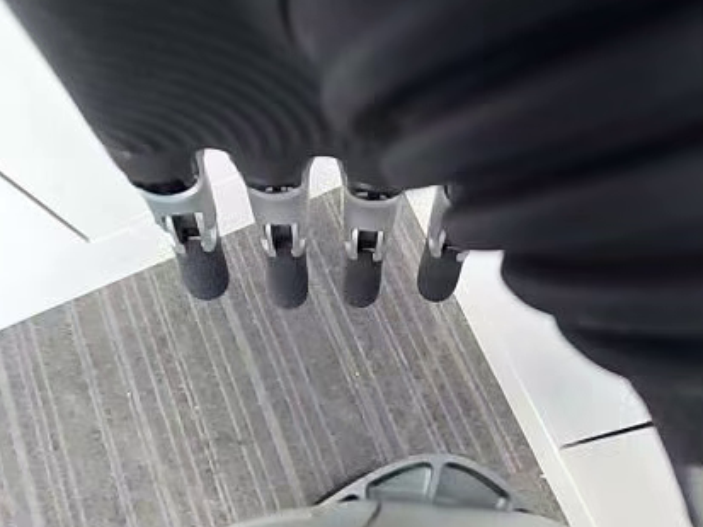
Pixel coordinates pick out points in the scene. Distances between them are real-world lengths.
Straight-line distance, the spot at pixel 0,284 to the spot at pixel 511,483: 63.7 centimetres.
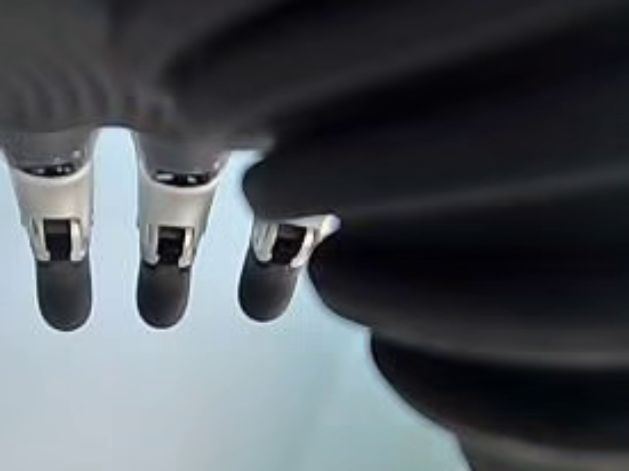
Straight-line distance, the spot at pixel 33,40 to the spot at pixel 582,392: 6.2 centimetres.
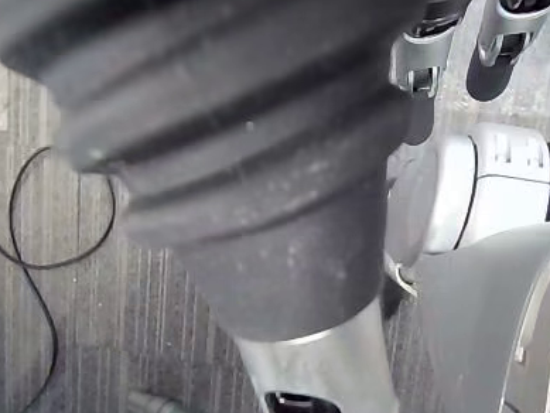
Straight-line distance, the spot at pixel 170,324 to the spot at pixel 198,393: 12.1 centimetres.
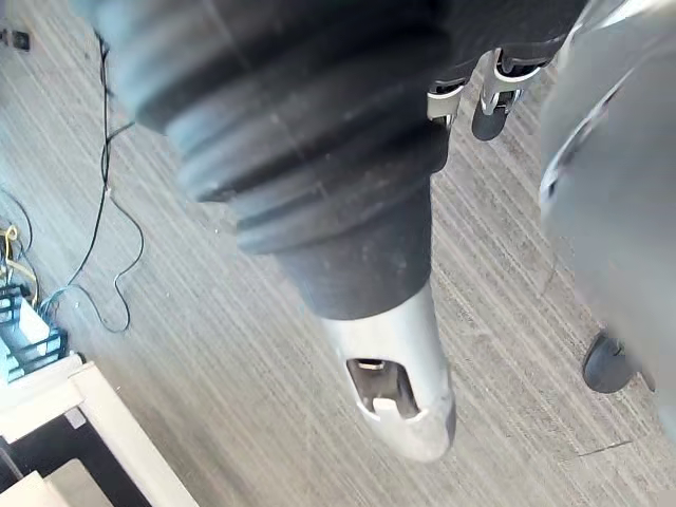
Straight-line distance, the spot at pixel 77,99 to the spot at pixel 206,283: 62.7 centimetres.
